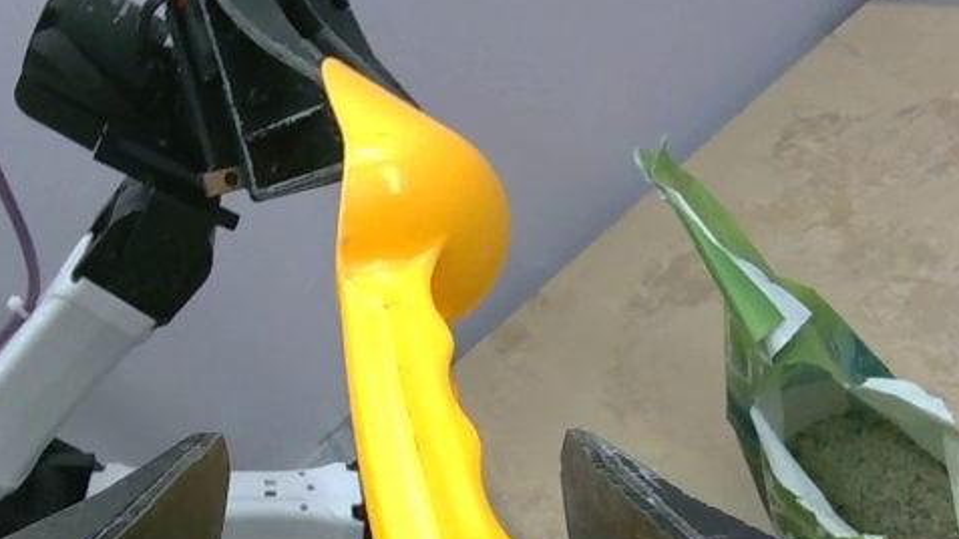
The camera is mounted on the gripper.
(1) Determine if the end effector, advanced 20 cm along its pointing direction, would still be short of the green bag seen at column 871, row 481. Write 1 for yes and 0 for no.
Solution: 0
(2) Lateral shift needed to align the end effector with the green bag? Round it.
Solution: Maybe 27 cm right.
